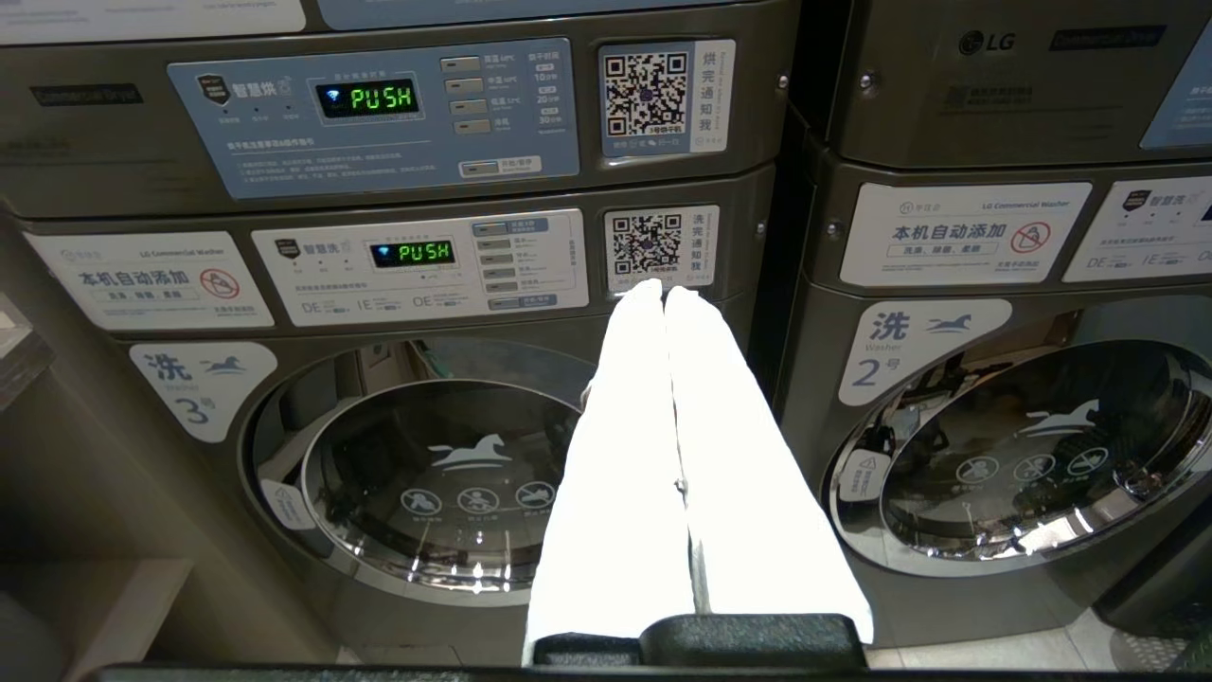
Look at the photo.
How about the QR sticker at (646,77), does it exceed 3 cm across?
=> Yes.
